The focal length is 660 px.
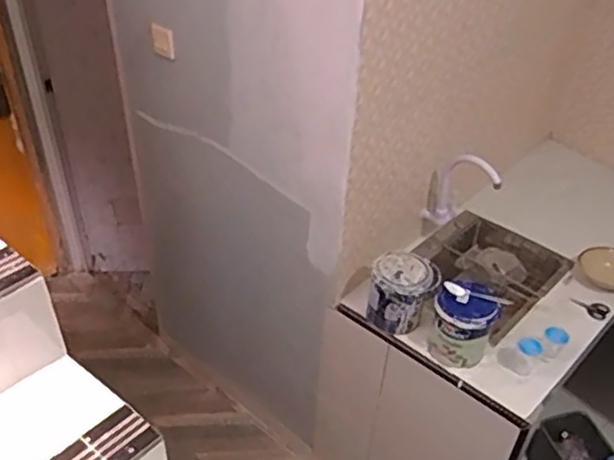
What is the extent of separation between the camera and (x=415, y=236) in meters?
2.172

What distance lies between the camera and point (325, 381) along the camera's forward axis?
2.212 meters

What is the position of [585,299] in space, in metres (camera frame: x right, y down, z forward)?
(0.862, 0.219, 2.026)

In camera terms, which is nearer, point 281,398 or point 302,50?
point 302,50

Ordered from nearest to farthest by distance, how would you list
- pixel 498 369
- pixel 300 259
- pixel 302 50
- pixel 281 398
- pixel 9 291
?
pixel 9 291 < pixel 302 50 < pixel 498 369 < pixel 300 259 < pixel 281 398

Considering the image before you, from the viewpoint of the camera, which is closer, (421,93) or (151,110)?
(421,93)

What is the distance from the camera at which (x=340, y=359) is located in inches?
81.83

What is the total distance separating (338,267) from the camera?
189.7 cm

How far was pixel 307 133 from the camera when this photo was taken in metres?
1.699

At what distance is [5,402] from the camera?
1.077 m

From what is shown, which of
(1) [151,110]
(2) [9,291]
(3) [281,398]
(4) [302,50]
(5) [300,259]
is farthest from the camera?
(3) [281,398]

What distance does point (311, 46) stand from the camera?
5.137ft

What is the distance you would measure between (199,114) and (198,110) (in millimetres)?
14

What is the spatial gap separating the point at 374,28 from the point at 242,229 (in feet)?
2.858

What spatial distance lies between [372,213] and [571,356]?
705mm

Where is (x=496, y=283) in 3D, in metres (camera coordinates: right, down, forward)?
(0.628, 0.183, 2.179)

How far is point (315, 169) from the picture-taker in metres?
1.735

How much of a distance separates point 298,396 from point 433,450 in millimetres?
658

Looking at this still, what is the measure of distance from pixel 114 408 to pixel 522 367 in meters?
1.127

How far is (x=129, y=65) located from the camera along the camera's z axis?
2.123 meters

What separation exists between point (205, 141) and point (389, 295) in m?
0.747

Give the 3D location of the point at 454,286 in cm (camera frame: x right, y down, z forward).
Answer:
(39.1, 15.3, 173.4)

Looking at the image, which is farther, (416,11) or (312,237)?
(312,237)
